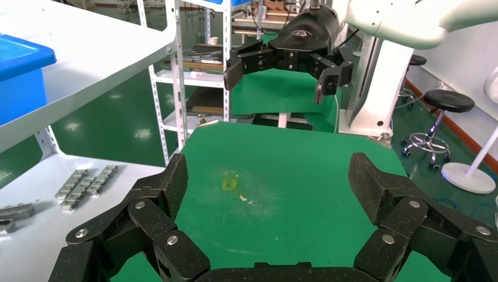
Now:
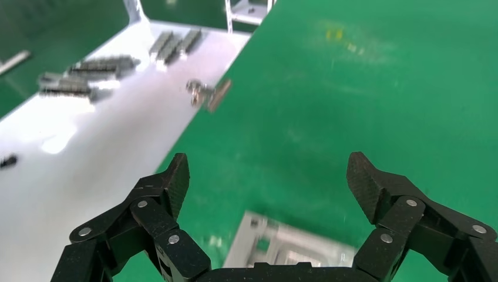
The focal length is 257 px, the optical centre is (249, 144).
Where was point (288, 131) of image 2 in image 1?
out of view
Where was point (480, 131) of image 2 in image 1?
out of view
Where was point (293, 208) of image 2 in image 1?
out of view
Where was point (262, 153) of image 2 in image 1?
out of view
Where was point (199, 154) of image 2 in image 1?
out of view
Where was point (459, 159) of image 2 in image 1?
out of view
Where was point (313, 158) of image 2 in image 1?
out of view
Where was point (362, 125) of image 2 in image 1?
out of view
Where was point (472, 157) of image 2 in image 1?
out of view
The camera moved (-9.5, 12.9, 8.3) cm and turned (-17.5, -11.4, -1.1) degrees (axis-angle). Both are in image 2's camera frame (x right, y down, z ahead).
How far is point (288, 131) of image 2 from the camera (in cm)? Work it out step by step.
Same point in image 1: out of view, so can't triangulate
Estimated depth ≈ 34.3 cm
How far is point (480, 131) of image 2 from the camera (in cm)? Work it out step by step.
Same point in image 1: out of view, so can't triangulate
Estimated depth ≈ 34.7 cm
